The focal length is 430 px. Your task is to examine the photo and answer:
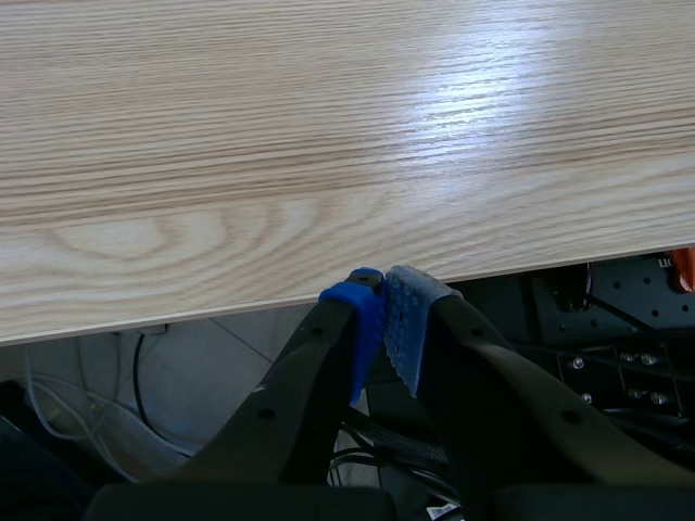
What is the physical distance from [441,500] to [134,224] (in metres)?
0.327

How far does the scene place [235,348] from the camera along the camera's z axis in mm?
861

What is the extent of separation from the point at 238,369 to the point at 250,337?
68 millimetres

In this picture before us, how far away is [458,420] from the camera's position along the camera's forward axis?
8.9cm

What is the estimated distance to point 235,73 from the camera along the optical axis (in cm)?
15.5

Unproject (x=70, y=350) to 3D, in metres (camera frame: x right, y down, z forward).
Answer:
(-0.557, 0.161, 0.838)

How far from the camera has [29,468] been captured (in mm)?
731

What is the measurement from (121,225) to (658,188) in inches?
7.75

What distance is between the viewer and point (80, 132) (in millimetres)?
147

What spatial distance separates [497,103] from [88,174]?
0.150m

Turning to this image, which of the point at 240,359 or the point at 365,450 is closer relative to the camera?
the point at 365,450

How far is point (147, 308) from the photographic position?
0.460 ft

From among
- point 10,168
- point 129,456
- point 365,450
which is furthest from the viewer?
point 129,456

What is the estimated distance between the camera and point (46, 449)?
2.420ft

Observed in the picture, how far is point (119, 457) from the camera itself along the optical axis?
81.5cm

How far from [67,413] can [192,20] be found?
906 mm

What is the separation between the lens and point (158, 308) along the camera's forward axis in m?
0.140

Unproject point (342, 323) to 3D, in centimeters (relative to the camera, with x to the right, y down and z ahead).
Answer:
(-0.2, 1.2, 9.3)

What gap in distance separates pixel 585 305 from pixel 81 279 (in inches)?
15.02

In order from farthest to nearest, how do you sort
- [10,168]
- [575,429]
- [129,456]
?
1. [129,456]
2. [10,168]
3. [575,429]

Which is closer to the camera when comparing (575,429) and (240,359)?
(575,429)

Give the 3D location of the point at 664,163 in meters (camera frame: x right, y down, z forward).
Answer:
(0.121, -0.041, 0.163)

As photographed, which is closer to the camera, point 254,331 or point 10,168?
point 10,168
